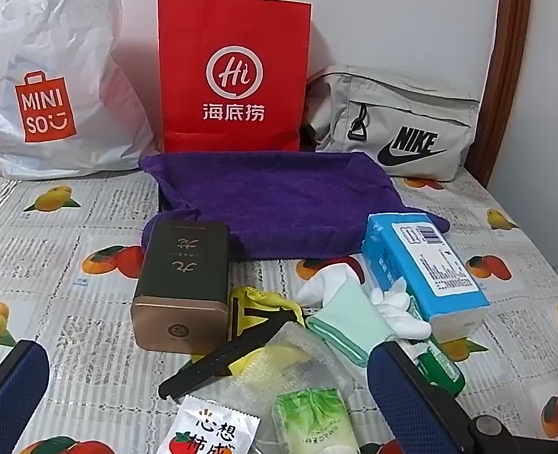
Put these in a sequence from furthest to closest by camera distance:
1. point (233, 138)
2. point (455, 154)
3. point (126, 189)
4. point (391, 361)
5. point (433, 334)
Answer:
point (455, 154) → point (233, 138) → point (126, 189) → point (433, 334) → point (391, 361)

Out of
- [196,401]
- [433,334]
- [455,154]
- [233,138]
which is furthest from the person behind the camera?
[455,154]

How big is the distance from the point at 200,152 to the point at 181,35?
0.185 metres

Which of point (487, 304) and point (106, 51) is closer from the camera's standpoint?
point (487, 304)

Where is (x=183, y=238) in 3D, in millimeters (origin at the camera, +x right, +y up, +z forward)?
(-91, -11, 358)

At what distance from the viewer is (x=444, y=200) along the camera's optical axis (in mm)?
641

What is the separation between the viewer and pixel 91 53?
42.1cm

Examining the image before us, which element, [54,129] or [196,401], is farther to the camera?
[54,129]

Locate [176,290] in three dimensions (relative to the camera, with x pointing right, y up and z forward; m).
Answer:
(-0.083, -0.053, 0.303)

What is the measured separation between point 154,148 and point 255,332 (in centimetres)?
40.7

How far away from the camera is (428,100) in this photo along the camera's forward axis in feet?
2.094

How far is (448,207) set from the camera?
2.039ft

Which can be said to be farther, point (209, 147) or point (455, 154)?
point (455, 154)

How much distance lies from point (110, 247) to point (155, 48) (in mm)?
390

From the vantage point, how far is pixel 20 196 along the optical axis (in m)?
0.476

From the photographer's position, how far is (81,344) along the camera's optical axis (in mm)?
307

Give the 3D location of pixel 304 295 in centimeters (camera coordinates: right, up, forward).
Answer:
(2.7, -6.9, 38.1)

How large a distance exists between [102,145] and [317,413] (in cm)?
46.0

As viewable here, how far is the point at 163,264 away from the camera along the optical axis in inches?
12.80

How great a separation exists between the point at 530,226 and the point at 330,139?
1.650ft

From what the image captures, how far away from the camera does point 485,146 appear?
82.2 centimetres

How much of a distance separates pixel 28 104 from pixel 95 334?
1.133 ft

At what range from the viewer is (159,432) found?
25.7cm
